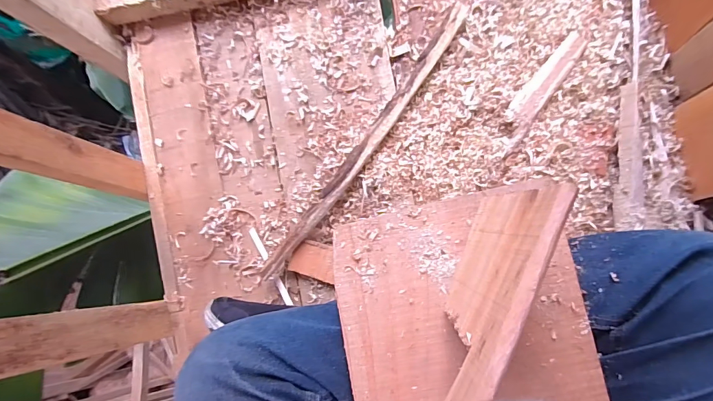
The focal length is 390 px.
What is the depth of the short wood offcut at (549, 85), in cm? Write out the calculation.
Edge pixels: (585, 38), (503, 154)
True size ≈ 18.2 cm
Size in the image = √((585 − 503)² + (154 − 38)²) = 142 px
Distance from the camera = focal length × true size ÷ size in the image = 390 × 18.2 ÷ 142 = 50.0 cm
